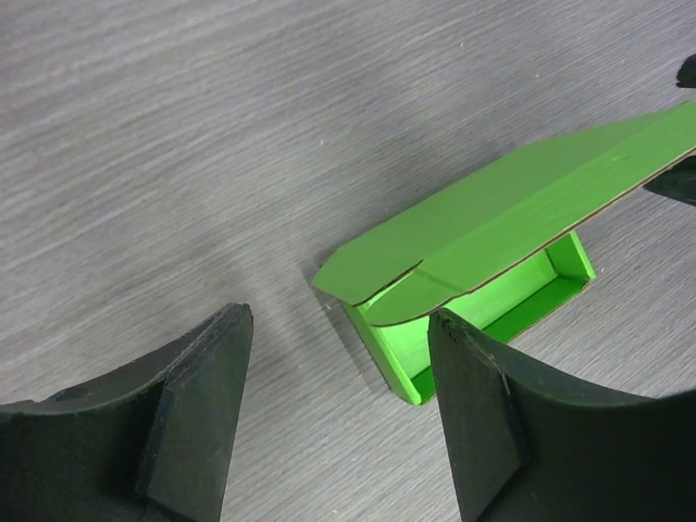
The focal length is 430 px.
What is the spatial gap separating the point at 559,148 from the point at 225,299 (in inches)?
6.39

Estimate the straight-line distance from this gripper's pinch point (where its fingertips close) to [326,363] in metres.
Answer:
0.073

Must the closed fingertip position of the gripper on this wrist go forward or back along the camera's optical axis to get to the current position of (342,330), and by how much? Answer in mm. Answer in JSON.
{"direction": "forward", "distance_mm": 69}

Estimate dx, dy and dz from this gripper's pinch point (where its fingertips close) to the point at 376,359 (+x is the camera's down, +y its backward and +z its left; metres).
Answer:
(0.030, -0.066, -0.017)

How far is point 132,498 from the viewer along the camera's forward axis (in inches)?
2.70

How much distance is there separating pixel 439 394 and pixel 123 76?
7.75 inches

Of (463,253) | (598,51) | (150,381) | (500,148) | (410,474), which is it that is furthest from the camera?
(598,51)

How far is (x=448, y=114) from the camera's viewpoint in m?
0.242

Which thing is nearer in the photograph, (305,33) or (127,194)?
(127,194)

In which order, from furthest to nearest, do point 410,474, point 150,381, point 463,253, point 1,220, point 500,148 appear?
point 500,148, point 410,474, point 1,220, point 463,253, point 150,381

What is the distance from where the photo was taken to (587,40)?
0.272 metres

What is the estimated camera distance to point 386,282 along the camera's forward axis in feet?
0.421

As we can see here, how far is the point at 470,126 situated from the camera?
24.5 cm

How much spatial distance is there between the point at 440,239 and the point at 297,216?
97 millimetres

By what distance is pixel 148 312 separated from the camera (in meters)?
0.195

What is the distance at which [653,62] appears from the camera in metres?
0.286

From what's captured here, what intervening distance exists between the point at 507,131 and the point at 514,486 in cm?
22.2

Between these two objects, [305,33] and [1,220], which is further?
[305,33]

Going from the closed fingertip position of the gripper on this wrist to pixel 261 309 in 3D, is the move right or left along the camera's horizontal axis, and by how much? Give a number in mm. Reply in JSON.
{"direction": "left", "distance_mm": 39}

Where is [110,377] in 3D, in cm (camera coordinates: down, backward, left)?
(2.3, -8.5, 4.8)

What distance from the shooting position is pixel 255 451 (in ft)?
0.666

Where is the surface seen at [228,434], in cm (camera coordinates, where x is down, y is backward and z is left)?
(4.9, -12.1, 3.4)

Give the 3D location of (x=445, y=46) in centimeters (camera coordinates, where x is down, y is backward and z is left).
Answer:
(-12.5, -24.4, -5.6)

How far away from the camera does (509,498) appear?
0.258ft

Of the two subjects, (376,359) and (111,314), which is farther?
(376,359)

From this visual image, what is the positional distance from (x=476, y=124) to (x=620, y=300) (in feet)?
0.469

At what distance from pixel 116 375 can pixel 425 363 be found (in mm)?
169
